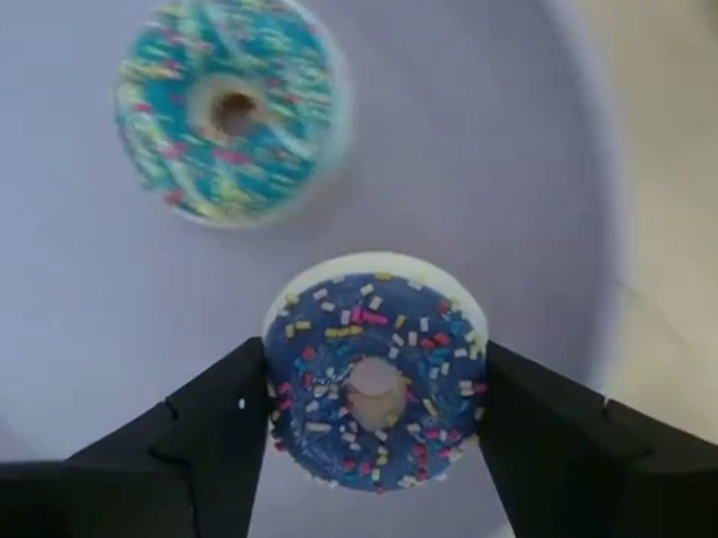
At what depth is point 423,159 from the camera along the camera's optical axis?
0.11m

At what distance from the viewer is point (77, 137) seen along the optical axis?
0.11 metres

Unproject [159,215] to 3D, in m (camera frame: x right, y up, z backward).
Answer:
(-0.048, 0.013, -0.117)

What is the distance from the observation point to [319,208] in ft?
0.38

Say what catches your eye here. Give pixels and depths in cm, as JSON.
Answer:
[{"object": "dark blue sprinkled donut", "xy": [374, 374], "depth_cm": 9.0}, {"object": "teal sprinkled donut", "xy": [229, 105], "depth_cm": 10.1}]

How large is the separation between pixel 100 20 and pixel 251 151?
0.05 meters

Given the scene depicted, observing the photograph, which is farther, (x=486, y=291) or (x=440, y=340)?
(x=486, y=291)

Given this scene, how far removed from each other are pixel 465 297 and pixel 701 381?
78mm

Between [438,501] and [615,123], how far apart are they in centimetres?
9.4

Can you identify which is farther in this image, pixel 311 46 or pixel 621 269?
pixel 621 269

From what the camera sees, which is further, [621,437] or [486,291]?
[486,291]

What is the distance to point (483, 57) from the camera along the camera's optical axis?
4.04 inches

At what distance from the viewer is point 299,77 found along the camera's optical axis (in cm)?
9.9

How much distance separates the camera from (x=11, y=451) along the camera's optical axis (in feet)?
0.42

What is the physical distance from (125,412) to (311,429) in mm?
65

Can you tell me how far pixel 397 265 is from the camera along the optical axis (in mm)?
87

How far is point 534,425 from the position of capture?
80 millimetres

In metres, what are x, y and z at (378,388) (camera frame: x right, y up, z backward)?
(0.003, -0.021, -0.091)
